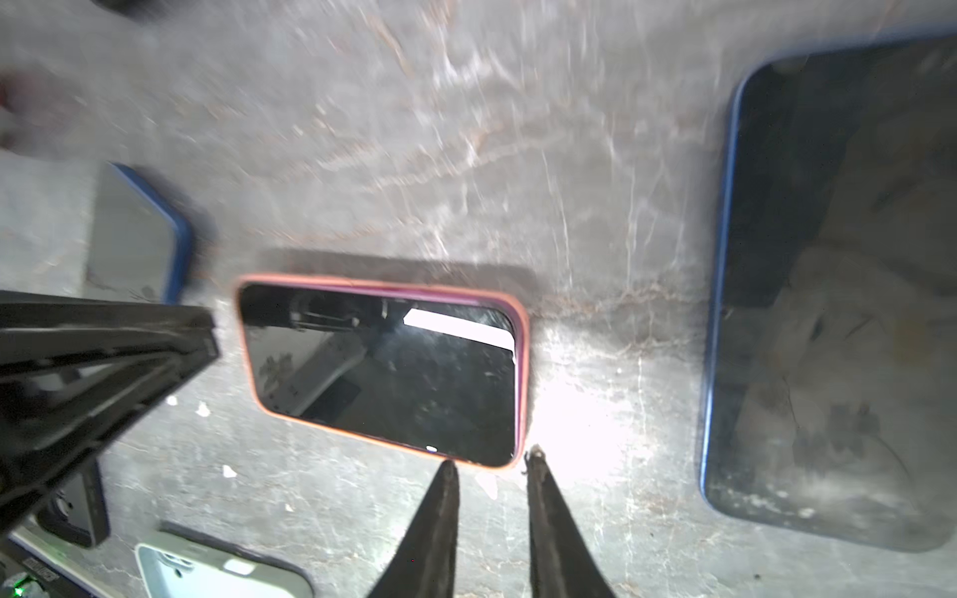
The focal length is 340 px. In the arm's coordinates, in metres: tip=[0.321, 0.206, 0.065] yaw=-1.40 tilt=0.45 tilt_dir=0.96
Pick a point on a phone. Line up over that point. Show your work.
Phone: at (380, 362)
Going straight down, the gripper lands at: (523, 402)
Error right in the image ≈ -0.065 m
Error up in the image ≈ 0.009 m
Image right, in the arm's axes = (cos(yaw), sin(yaw)) = (cos(-1.40), sin(-1.40)) = (0.170, -0.985)
Image up, in the arm's axes = (-sin(yaw), cos(yaw)) = (0.985, 0.170)
Move = error right × image right + error up × image up = -0.065 × (0.170, -0.985) + 0.009 × (0.985, 0.170) = (-0.002, 0.066) m
New position = tip + move = (0.321, 0.206) + (-0.002, 0.066) = (0.319, 0.272) m
Distance to move = √((-0.002)² + 0.066²) = 0.066 m
Lined up already (within 0.02 m)? 0.066 ≥ 0.02, so no
